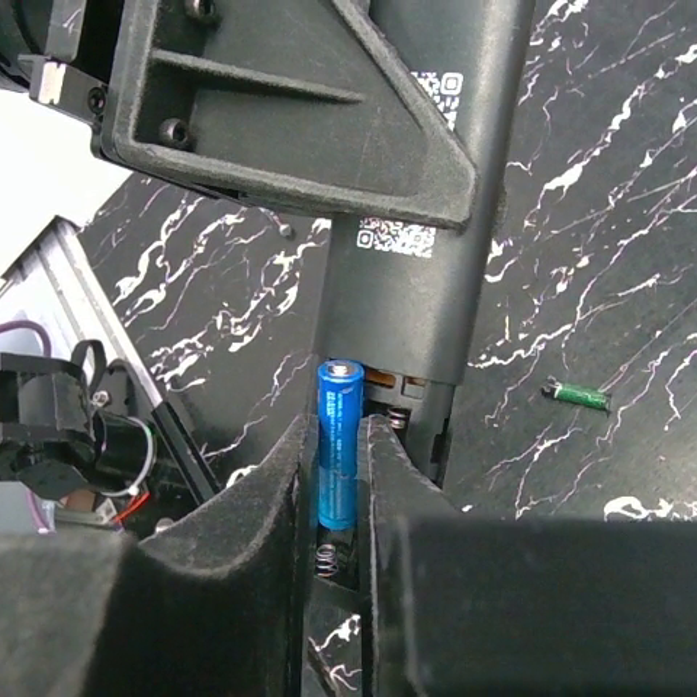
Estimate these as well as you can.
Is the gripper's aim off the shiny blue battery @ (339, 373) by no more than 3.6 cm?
Yes

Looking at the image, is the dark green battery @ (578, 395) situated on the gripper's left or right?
From what I can see, right.

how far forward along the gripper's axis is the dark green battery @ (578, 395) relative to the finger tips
I'd say 5.7 in.

